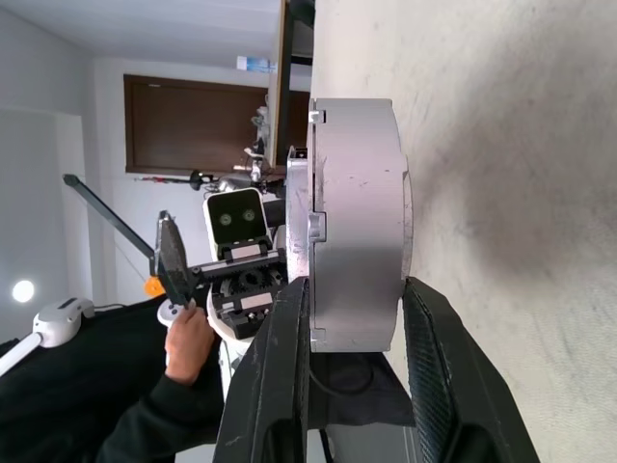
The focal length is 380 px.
The distance from the camera to point [562, 97] exceeds that to point [321, 326] by 1 inch.
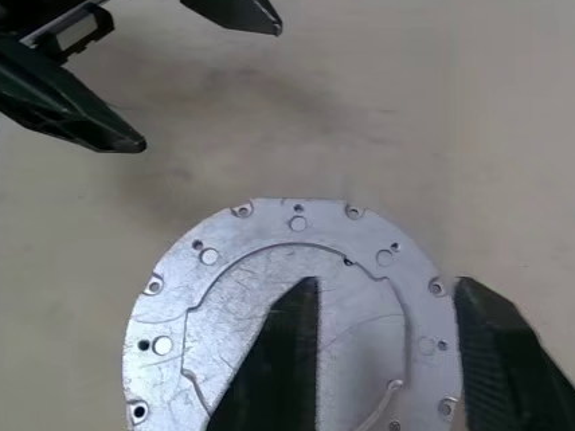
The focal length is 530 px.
The distance from the camera to point [308, 172] exceeds that to point [97, 148] by 3 inches.
